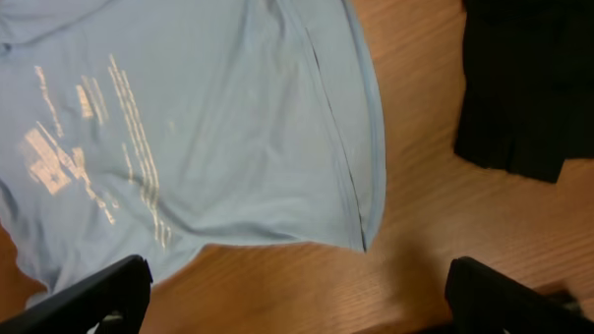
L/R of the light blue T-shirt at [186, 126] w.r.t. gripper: left
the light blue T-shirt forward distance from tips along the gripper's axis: 0.295 m
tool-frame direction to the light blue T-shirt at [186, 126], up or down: down
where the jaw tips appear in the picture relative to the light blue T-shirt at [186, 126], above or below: below
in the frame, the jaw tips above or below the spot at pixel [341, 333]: above
